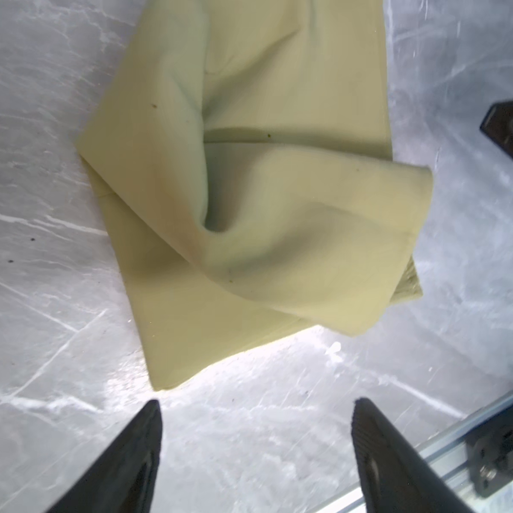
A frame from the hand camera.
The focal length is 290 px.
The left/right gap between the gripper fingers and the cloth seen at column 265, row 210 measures 4 mm right.
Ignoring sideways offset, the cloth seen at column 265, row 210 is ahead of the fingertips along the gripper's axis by 70 mm.
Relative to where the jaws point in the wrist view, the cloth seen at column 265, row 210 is 42 mm up.
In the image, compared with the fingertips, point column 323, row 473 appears lower.
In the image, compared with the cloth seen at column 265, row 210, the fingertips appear lower.
